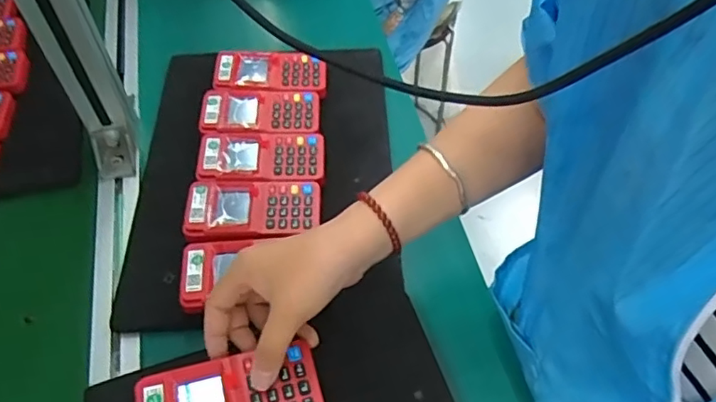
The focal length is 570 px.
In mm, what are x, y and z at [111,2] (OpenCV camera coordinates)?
(-338, -272, 793)

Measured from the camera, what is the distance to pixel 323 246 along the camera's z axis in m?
0.392

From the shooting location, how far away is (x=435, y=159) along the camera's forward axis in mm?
409

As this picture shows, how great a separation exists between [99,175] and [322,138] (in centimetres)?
23.0

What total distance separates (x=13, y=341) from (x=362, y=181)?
13.46 inches

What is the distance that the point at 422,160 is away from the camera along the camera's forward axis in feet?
1.344

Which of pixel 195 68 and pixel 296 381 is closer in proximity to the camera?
pixel 296 381

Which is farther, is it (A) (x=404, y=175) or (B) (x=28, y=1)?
(B) (x=28, y=1)

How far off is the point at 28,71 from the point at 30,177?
6.71 inches

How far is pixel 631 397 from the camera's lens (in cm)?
28.5

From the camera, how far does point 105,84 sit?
0.560m

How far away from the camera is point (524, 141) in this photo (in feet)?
1.310

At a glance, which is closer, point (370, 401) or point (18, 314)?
point (370, 401)

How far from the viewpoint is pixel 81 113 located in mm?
564

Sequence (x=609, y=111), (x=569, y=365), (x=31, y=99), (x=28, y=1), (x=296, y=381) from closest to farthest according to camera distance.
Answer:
(x=609, y=111)
(x=569, y=365)
(x=296, y=381)
(x=28, y=1)
(x=31, y=99)

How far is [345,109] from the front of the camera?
2.013 ft

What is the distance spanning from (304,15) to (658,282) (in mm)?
782

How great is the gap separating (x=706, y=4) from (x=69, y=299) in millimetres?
521

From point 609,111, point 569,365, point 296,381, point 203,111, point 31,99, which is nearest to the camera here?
point 609,111

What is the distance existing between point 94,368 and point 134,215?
14.0cm

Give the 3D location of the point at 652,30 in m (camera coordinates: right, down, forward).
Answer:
(0.114, -0.066, 0.219)

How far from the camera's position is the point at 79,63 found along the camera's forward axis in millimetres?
532

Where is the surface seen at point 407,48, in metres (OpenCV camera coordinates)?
(0.088, -0.273, 1.022)
